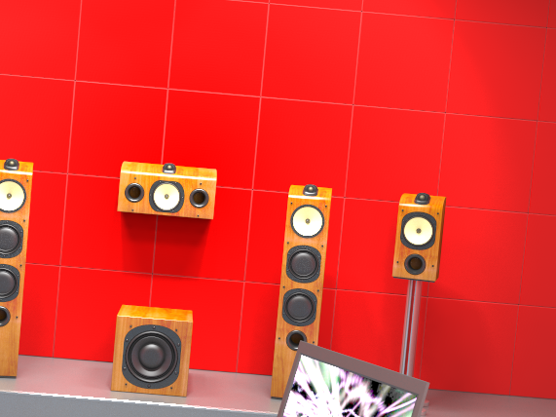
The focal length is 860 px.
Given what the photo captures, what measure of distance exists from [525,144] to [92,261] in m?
2.42

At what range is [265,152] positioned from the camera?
184 inches

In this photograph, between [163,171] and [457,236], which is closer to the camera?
[163,171]

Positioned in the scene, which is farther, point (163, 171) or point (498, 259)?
point (498, 259)

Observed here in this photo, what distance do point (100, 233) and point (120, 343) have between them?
31.2 inches

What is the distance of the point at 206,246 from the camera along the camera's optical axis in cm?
465

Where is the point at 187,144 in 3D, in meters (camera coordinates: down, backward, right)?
(-0.34, -4.62, -0.49)

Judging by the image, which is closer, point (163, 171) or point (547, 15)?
point (163, 171)

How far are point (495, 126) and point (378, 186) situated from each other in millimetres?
708

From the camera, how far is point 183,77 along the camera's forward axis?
461cm

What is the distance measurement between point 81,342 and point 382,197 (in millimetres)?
1807

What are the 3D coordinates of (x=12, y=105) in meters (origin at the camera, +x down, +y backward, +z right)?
(-0.55, -4.51, -1.42)

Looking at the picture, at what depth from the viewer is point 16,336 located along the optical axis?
4.03m

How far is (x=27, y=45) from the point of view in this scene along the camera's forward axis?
4508mm

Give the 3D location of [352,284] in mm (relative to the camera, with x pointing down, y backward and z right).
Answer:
(409, -4739, 397)

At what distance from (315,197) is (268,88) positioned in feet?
2.62

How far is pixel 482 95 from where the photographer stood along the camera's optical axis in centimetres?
478

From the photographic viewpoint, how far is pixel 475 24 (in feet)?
15.6

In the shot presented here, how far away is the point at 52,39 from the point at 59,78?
0.21 meters

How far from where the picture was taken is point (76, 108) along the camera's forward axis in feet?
14.9

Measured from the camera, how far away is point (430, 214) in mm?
4196
